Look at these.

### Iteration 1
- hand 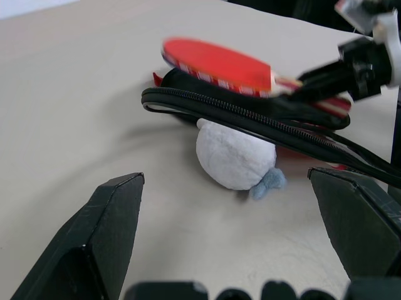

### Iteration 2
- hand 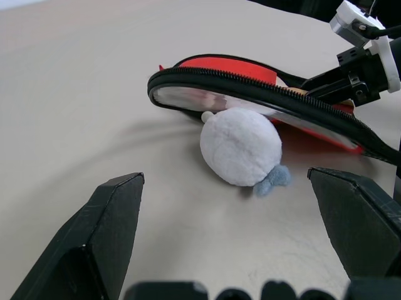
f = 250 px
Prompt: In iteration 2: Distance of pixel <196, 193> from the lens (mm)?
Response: 211 millimetres

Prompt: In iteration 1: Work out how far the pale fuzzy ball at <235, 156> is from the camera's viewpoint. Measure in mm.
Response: 191 millimetres

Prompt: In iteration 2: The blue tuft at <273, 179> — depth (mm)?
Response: 186 millimetres

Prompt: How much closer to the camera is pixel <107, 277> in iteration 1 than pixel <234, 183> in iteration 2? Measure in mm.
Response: 135 millimetres

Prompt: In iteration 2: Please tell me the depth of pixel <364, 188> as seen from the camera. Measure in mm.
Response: 72 millimetres

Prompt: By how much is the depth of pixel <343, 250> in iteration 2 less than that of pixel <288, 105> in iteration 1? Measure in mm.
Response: 180 millimetres

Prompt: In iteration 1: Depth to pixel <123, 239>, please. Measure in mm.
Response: 78 millimetres

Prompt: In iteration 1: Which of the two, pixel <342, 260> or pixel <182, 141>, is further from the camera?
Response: pixel <182, 141>

